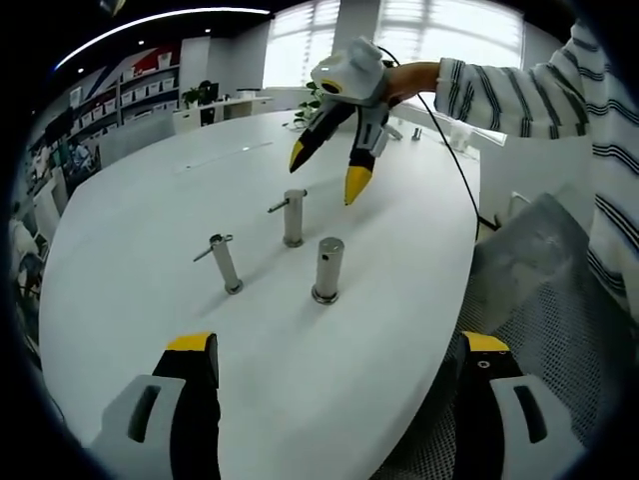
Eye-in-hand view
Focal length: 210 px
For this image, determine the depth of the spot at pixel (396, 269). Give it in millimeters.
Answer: It's about 240 millimeters away.
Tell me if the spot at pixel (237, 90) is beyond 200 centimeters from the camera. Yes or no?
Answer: yes
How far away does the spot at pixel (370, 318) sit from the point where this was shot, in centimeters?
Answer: 18.9 centimeters from the camera.
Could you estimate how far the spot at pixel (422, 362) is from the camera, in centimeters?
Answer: 15.7 centimeters.
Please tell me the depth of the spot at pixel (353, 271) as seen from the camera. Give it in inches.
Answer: It's roughly 9.0 inches from the lens.
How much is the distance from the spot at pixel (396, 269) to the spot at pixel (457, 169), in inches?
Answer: Roughly 25.5 inches.
